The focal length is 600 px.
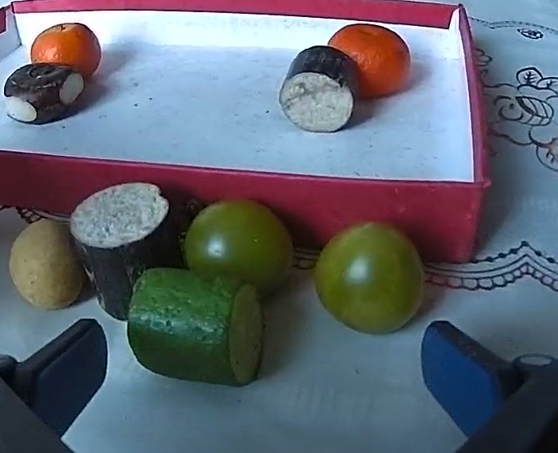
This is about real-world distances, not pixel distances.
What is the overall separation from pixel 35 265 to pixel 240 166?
103 millimetres

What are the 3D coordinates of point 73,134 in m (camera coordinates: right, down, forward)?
(-0.104, -0.046, 0.293)

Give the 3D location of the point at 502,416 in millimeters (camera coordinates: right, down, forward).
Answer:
(30, 26, 76)

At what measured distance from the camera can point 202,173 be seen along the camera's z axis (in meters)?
0.20

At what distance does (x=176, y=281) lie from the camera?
165mm

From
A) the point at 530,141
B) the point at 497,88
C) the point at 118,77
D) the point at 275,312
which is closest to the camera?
the point at 275,312

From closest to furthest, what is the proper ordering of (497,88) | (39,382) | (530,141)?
(39,382)
(530,141)
(497,88)

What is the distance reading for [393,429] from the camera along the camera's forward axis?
0.16 m

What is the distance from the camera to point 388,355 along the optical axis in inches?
7.01

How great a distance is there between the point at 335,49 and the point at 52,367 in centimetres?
21.5

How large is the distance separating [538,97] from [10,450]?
0.32 m

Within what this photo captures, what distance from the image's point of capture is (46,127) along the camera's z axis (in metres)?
0.30

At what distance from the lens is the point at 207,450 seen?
0.15 meters

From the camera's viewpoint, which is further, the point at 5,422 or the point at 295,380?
the point at 295,380

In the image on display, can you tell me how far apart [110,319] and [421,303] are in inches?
3.93

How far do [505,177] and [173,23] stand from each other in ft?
0.77

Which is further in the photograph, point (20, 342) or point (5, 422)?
point (20, 342)

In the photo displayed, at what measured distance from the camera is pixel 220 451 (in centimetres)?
15.3

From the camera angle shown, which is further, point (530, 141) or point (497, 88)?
point (497, 88)

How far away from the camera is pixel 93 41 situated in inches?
13.12

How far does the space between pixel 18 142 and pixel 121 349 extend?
0.523ft

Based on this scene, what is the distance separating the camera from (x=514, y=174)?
251 mm

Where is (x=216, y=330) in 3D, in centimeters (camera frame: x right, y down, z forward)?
(-1.6, 2.7, 15.4)
